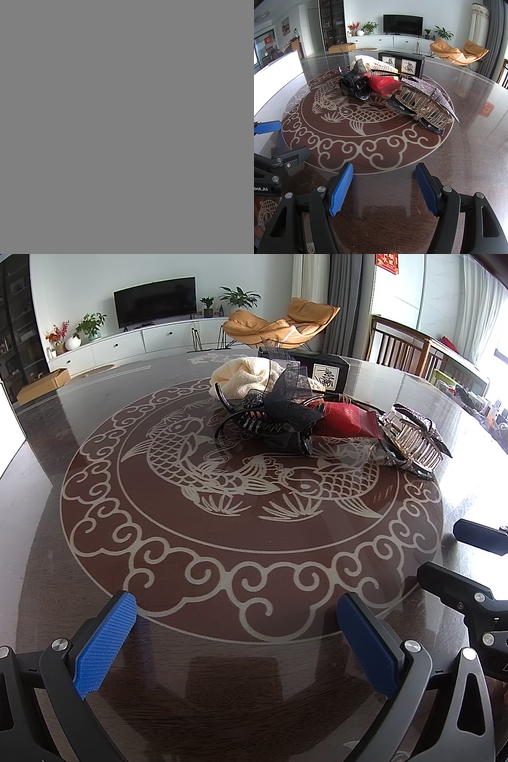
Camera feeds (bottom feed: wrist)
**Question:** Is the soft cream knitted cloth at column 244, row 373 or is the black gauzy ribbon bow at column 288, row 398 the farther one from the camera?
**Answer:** the soft cream knitted cloth

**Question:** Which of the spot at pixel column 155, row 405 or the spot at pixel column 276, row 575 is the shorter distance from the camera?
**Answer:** the spot at pixel column 276, row 575

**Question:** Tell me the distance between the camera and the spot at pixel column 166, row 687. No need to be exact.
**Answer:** 8 cm

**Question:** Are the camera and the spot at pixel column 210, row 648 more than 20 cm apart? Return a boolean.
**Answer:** false

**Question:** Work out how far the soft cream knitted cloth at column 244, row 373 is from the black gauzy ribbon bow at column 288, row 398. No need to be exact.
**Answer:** 5 cm

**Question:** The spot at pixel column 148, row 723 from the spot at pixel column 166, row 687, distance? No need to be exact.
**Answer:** 2 cm

